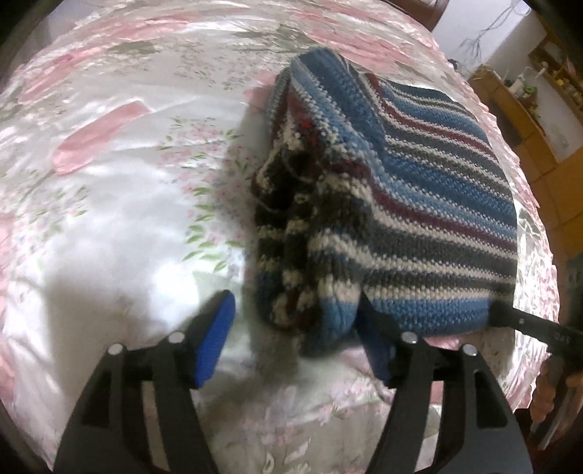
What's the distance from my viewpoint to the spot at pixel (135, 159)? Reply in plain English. I'd estimate 11.8 cm.
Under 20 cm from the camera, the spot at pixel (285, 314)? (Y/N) Y
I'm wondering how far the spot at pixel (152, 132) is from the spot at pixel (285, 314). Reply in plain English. 15.7 cm or so.
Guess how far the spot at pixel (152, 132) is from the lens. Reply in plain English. About 13.0 cm.
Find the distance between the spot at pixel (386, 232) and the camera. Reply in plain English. Roughly 10.9 cm.
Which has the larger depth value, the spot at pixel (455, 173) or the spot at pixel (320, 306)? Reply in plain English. The spot at pixel (455, 173) is further.
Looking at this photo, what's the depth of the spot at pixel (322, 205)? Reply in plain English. About 8.7 cm from the camera.
